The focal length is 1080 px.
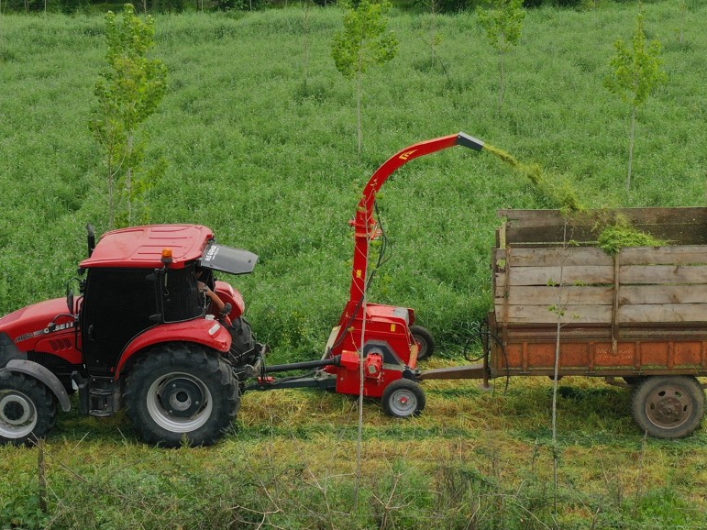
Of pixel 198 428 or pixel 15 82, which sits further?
pixel 15 82

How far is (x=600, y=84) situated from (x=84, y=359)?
16.0m

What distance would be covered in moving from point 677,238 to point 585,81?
12.9 meters

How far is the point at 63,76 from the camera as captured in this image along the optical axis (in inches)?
1019

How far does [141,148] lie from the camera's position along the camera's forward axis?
1450cm

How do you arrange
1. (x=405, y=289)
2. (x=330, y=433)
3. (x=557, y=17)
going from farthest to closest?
(x=557, y=17), (x=405, y=289), (x=330, y=433)

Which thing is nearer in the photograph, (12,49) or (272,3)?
(12,49)

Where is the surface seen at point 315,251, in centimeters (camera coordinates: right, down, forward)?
(-51, -20, 1532)

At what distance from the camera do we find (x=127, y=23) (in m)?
15.5

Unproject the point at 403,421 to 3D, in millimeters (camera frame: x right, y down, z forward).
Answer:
(525, 1593, 11183)

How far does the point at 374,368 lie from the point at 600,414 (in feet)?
8.00

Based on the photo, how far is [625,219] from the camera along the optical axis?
1131 centimetres

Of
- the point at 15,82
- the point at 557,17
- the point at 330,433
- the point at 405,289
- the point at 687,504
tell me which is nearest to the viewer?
the point at 687,504

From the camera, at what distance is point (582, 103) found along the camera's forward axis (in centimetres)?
2228

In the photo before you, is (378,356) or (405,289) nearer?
(378,356)

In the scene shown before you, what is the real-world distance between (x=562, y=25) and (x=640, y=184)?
14.0 meters

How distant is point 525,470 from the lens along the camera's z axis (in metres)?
9.92

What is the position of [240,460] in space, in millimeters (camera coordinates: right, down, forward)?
(-975, 1713, 9762)

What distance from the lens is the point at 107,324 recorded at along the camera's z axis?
35.3ft

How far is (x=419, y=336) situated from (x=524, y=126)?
9706 millimetres

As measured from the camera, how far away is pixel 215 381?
34.3 feet

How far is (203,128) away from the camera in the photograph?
69.6 feet

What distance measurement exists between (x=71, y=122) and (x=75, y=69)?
502cm
